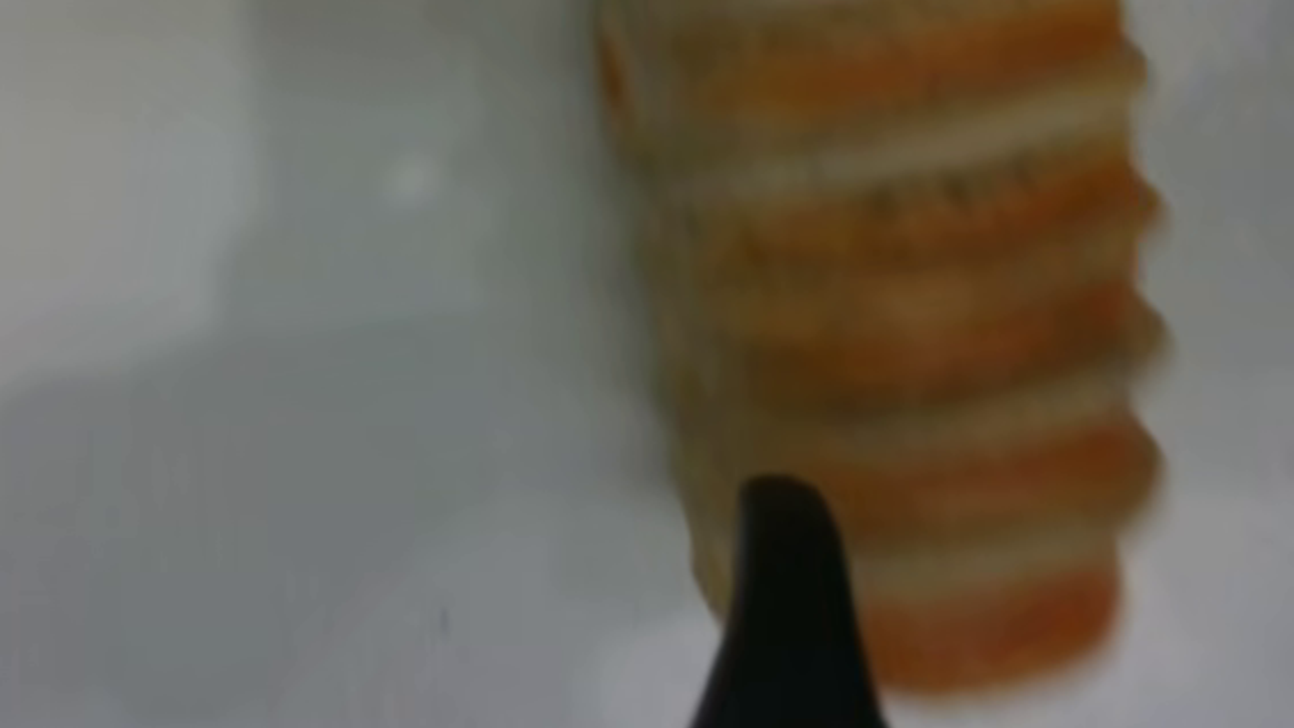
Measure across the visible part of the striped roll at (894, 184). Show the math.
True span ≈ 6.1 cm
Edge pixels: (635, 202), (1140, 168)
Span in the image = √((1140 − 635)² + (202 − 168)²) = 506 px
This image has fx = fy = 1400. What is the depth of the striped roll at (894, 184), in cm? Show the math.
Depth = focal length × true span / span in the image = 1400 × 6.1 / 506 = 16.9 cm
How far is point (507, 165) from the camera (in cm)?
18.8
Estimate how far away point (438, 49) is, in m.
0.183
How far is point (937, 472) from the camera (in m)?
0.159
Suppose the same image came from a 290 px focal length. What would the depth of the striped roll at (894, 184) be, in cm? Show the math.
Depth = focal length × true span / span in the image = 290 × 6.1 / 506 = 3.5 cm
